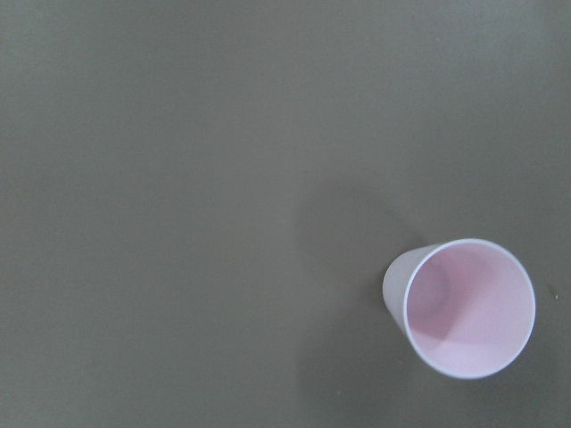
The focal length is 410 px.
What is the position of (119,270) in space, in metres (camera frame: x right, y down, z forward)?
(-0.122, 0.040, 0.304)

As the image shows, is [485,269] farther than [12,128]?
No

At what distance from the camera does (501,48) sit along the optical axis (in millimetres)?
325

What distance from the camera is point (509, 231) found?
12.54 inches

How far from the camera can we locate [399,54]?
12.62 inches

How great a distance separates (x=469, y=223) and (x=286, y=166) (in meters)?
0.146

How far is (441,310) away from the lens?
0.308 meters

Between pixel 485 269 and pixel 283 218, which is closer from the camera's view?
pixel 485 269

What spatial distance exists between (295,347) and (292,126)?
0.166 metres

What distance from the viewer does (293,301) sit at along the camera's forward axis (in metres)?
0.309

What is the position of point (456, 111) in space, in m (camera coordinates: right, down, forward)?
(0.132, -0.081, 0.320)

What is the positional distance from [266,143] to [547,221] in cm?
22.5

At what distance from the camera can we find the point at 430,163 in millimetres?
318

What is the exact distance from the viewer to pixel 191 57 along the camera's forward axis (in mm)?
313

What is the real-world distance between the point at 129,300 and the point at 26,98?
168mm

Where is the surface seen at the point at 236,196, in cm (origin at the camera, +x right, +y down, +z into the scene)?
(-3.7, -1.5, 31.0)

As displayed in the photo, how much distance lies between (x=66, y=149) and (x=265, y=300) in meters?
0.184

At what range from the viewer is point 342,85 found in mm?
317

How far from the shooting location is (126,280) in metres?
0.304

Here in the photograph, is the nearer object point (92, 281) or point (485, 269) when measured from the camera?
point (485, 269)

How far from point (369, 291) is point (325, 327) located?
0.043m
